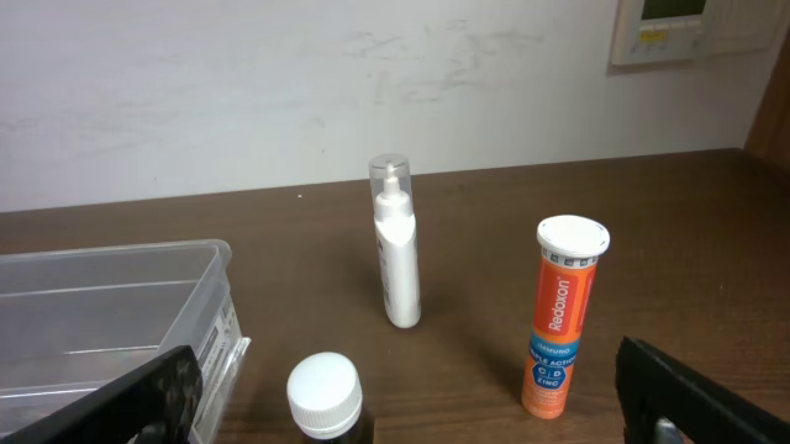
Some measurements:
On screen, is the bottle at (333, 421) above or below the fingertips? In the image, the bottle at (333, 421) is below the fingertips.
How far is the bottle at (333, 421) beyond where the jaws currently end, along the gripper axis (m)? About 0.042 metres.
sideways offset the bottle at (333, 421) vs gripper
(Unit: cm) 2.4 centimetres to the left, approximately.
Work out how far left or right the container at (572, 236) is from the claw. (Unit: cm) Around 9.1 centimetres to the right.
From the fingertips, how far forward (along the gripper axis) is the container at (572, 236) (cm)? Estimated 11.1 centimetres.
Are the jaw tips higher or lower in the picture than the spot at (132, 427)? In the picture, the jaw tips appear higher than the spot at (132, 427).
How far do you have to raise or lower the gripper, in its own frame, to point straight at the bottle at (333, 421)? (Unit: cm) Move 7.1 centimetres down.
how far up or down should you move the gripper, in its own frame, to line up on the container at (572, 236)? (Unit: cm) It's 2.0 centimetres down.
